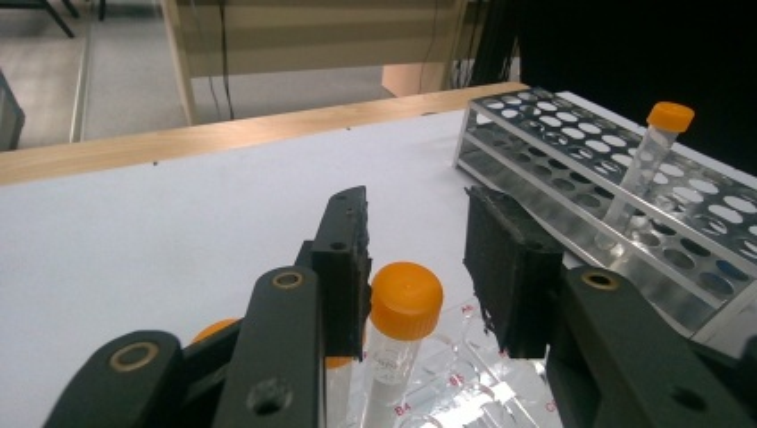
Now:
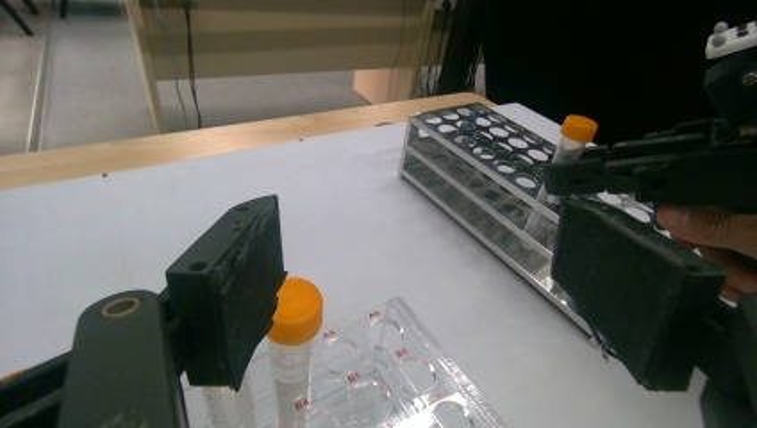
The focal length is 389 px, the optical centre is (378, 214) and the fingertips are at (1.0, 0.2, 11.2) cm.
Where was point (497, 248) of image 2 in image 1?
[566, 239]
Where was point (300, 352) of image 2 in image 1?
[410, 349]
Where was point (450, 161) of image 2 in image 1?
[512, 148]
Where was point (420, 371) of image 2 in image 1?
[525, 373]
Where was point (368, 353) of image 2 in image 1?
[465, 352]
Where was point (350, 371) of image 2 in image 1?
[449, 372]
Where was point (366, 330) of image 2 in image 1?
[461, 326]
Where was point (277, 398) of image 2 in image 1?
[371, 401]
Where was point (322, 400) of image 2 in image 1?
[423, 404]
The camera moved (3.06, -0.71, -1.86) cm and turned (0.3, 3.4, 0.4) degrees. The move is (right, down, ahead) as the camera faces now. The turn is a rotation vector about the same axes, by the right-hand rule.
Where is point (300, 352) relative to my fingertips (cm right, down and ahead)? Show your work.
Match in image 1: (410, 349)
Lens distortion: small
Corrected for the turn = (410, 349) rotated by (-0.3, -3.4, -0.4) degrees = (388, 351)
Shift in x = 388 - 300 = 88 px
Pixels from centre = 388 - 378 = 10 px
Depth = (focal length * move right - pixels from centre * move ahead) / shift = (389 * 3.06 - 10 * (-1.86)) / 88 = (1190.34 - (-18.6)) / 88 = 1208.94 / 88 = 13.7 cm
Right of the camera = (x - centre x) * depth / focal length = (300 - 378) * 13.7 / 389 = -2.7 cm
Down from the camera = (y - centre y) * depth / focal length = (352 - 214) * 13.7 / 389 = 4.9 cm
Offset = (right, down, depth) - fingertips = (-2.7, 4.9, 13.7) - (1.0, 0.2, 11.2) = (-3.7, 4.7, 2.5) cm
Between the fingers? no
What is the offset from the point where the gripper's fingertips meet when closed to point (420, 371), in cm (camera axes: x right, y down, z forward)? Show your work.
Match in image 1: (525, 373)
Lens distortion: small
Corrected for the turn = (525, 373) rotated by (-0.3, -3.4, -0.4) degrees = (501, 371)
Shift in x = 501 - 420 = 81 px
Pixels from centre = 501 - 378 = 123 px
Depth = (focal length * move right - pixels from centre * move ahead) / shift = (389 * 3.06 - 123 * (-1.86)) / 81 = (1190.34 - (-228.78)) / 81 = 1419.12 / 81 = 17.5 cm
Right of the camera = (x - centre x) * depth / focal length = (420 - 378) * 17.5 / 389 = 1.9 cm
Down from the camera = (y - centre y) * depth / focal length = (371 - 214) * 17.5 / 389 = 7.1 cm
Offset = (right, down, depth) - fingertips = (1.9, 7.1, 17.5) - (1.0, 0.2, 11.2) = (0.9, 6.9, 6.3) cm
Between the fingers? no
